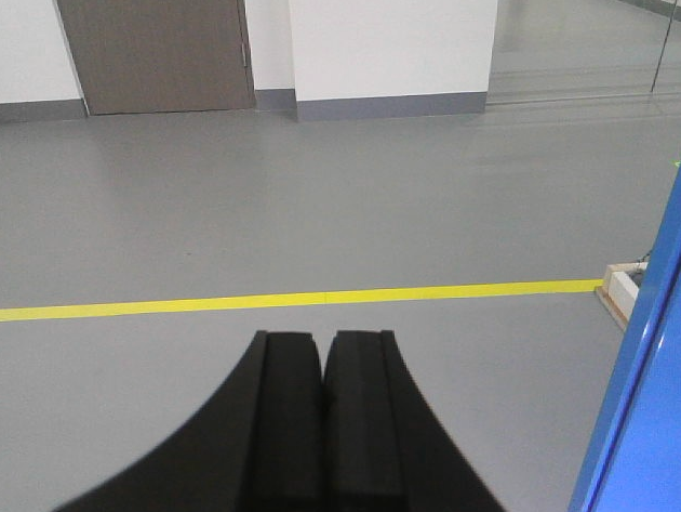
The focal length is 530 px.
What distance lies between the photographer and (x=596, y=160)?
217.7 cm

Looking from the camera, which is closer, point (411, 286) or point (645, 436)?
point (645, 436)

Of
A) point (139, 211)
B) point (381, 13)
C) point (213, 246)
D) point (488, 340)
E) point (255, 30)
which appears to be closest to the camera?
point (488, 340)

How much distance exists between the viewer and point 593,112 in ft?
8.592

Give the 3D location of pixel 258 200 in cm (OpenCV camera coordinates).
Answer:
(-31.3, -21.1, 203.0)

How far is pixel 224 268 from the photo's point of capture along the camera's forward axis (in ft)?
5.502

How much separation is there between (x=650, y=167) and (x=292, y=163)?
142.2 cm

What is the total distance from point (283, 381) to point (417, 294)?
4.762 ft

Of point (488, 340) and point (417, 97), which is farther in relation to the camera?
point (417, 97)

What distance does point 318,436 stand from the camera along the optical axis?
9.1 centimetres

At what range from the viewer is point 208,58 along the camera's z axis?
276.0cm

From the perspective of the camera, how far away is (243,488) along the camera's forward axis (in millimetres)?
72

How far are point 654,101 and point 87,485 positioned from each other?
2899mm

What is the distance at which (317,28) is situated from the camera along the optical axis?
246.6 cm

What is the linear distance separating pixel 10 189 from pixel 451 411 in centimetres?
201.3

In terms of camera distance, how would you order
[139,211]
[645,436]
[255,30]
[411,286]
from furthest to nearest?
[255,30], [139,211], [411,286], [645,436]

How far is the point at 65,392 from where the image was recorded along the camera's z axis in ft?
4.207

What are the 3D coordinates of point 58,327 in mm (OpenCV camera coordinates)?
(-777, 197, 1476)

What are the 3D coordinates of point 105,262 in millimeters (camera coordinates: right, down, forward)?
(-767, 21, 1735)

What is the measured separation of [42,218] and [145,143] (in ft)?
2.334

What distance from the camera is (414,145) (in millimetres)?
2393

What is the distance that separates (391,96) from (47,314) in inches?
72.39

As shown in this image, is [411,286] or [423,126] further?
[423,126]
